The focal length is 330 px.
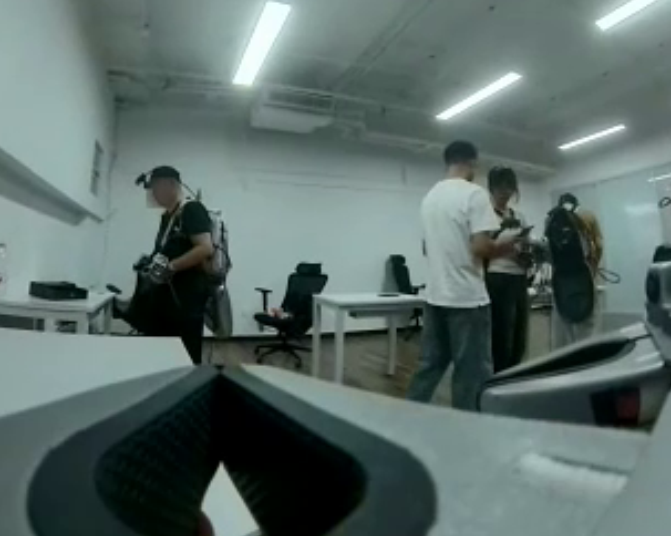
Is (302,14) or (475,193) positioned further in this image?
(302,14)

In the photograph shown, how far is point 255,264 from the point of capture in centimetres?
395.4

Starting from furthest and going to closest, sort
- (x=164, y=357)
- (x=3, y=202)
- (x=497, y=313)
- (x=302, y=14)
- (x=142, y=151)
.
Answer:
(x=142, y=151)
(x=302, y=14)
(x=497, y=313)
(x=3, y=202)
(x=164, y=357)

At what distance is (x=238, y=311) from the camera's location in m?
3.84

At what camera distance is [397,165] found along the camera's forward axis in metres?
5.07

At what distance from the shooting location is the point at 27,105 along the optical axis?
102.8cm

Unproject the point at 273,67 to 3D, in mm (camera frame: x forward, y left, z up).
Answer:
(3352, 588, 2261)

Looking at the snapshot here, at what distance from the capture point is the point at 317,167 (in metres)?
4.40

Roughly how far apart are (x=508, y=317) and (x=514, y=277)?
246 mm

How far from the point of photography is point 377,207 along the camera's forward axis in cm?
485.3

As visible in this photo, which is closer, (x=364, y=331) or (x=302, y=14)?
(x=302, y=14)

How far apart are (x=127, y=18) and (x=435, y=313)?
316.5 centimetres

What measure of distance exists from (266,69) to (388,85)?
1.71 metres

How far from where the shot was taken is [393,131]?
187.82 inches

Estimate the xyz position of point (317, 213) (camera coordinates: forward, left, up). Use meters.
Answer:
(4.386, 0.213, 0.695)

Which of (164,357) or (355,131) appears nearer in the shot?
(164,357)

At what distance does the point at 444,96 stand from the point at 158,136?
13.251ft

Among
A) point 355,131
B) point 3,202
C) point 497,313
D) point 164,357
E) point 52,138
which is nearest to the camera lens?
point 164,357

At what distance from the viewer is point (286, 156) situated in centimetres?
417.7

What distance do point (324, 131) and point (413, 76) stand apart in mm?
1381

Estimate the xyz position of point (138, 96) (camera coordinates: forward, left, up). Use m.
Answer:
(3.046, 2.183, 1.971)

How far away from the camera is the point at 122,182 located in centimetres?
314.6

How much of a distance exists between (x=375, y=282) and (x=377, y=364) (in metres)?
1.57
